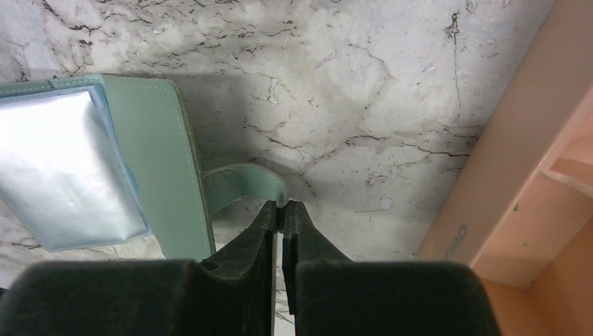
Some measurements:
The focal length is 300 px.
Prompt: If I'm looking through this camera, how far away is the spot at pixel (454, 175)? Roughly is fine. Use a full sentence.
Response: From the lens, the spot at pixel (454, 175) is about 0.14 metres away.

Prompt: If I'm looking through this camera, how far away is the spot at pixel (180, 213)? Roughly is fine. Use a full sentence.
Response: From the lens, the spot at pixel (180, 213) is about 0.14 metres away.

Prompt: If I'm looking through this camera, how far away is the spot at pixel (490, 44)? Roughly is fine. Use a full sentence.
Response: From the lens, the spot at pixel (490, 44) is about 0.11 metres away.

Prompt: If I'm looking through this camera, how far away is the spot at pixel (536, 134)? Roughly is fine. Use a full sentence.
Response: From the lens, the spot at pixel (536, 134) is about 0.09 metres away.

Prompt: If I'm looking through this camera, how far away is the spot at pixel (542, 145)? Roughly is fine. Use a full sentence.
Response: From the lens, the spot at pixel (542, 145) is about 0.09 metres away.

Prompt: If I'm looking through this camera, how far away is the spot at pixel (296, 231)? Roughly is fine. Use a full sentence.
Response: From the lens, the spot at pixel (296, 231) is about 0.10 metres away.

